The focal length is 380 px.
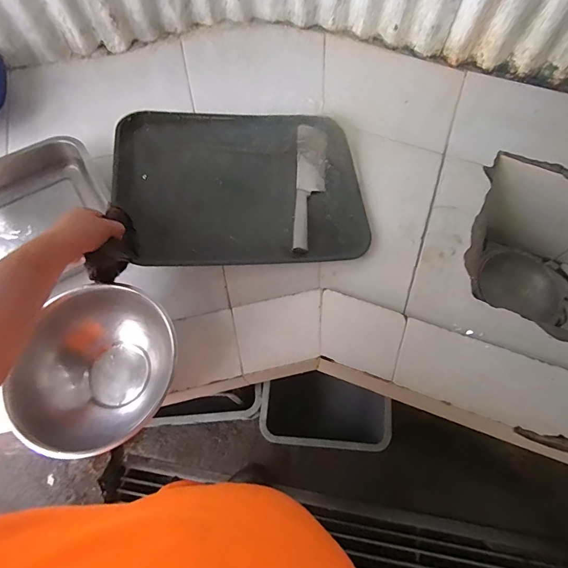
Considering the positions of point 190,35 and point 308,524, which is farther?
point 190,35

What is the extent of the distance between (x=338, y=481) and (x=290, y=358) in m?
0.949

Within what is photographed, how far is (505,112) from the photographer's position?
2.789ft

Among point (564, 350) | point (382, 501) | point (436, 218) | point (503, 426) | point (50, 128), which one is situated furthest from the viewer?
point (382, 501)

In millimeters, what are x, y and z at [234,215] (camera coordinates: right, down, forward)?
(-86, -120, 661)

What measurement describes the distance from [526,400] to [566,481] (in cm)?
111.9

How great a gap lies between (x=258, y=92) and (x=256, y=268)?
483mm

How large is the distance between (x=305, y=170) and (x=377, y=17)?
0.462 meters

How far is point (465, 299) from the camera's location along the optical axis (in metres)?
0.671

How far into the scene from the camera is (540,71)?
2.819 ft

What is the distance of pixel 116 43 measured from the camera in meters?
0.903

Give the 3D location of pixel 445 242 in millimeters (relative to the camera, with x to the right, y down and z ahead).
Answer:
(310, -80, 727)

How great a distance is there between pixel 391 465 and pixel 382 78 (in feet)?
4.009

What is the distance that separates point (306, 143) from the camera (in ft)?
2.562

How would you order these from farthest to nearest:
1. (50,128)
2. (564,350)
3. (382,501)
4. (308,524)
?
(382,501)
(50,128)
(564,350)
(308,524)

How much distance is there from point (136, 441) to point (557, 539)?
153.4 cm

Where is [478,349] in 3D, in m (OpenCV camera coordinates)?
(0.306, 0.103, 0.600)

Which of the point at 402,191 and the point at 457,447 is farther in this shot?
the point at 457,447

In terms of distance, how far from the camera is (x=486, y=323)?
2.145ft

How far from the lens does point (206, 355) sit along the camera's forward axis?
62.4 centimetres

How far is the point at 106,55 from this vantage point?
0.917 meters

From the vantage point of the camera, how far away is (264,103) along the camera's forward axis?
2.902 feet
